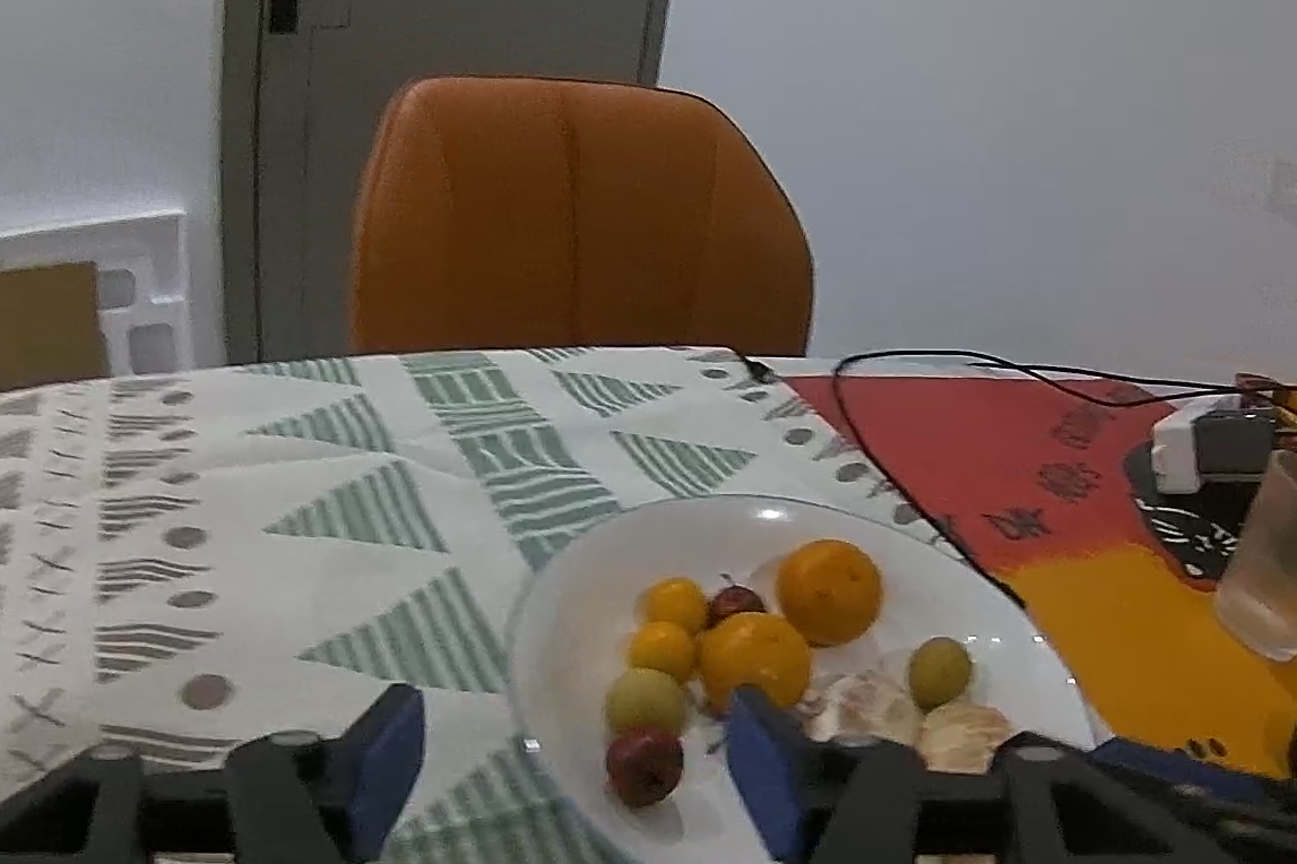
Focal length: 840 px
Toward the dark red fruit @ (640, 760), the white plate @ (697, 841) needs a camera-frame move of 1.8 centimetres left, 2.7 centimetres up and 0.1 centimetres back.
For the yellow-green fruit @ (646, 698) versus the white plate @ (697, 841) in the camera frame, the vertical direction is up.
